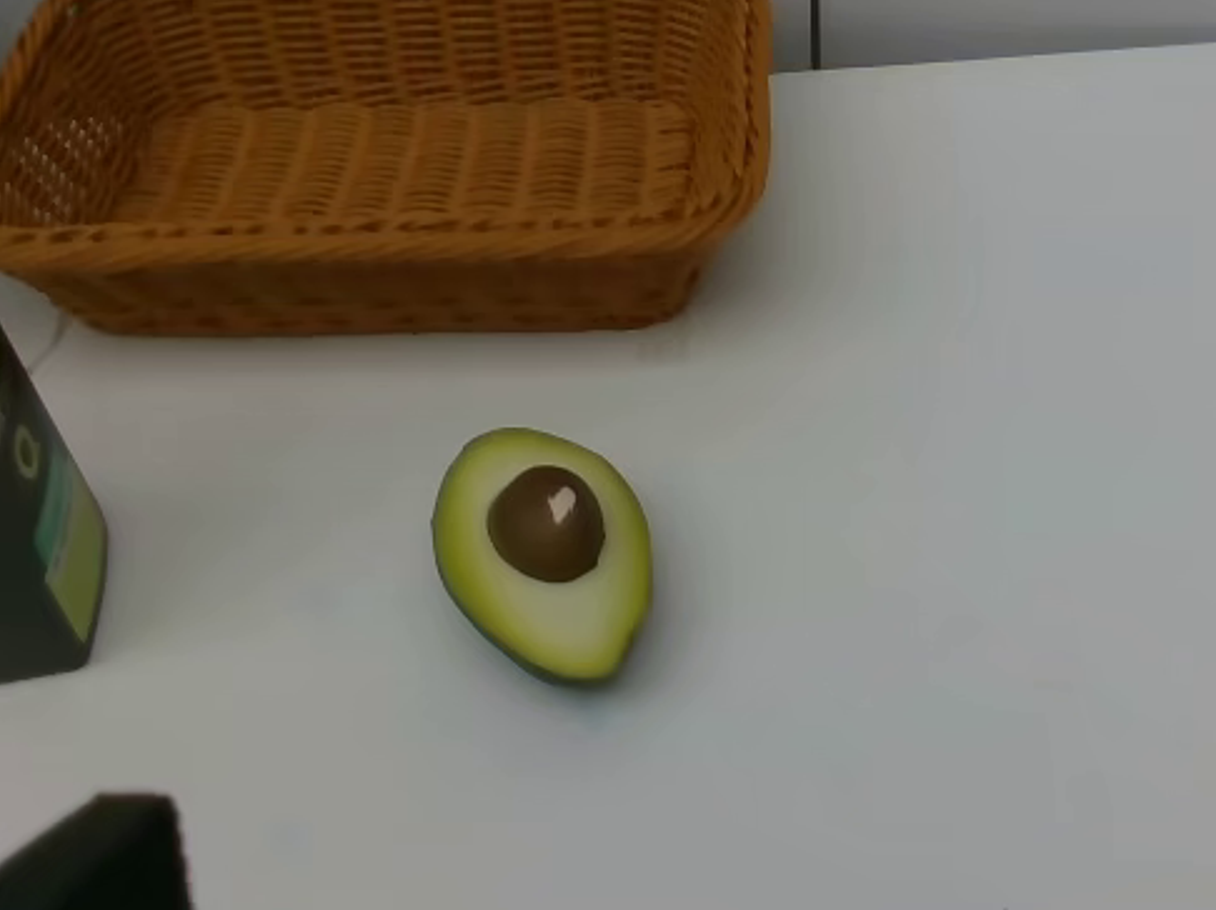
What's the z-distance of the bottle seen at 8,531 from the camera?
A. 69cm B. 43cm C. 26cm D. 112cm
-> B
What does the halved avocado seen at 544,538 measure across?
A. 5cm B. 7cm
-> B
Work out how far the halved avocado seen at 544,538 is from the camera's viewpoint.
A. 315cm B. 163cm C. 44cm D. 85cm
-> C
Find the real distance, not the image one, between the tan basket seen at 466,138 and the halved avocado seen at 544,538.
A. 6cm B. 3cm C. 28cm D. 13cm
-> C
